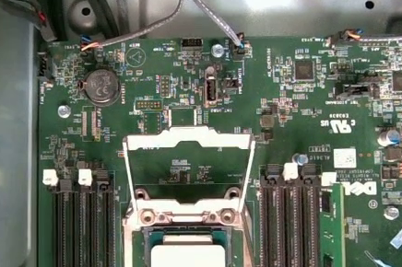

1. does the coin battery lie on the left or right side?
Left
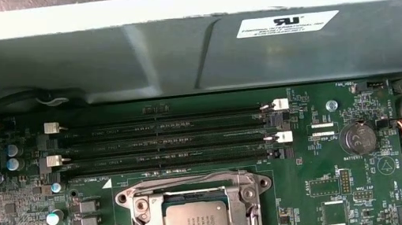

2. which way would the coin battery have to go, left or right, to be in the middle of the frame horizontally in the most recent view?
Left
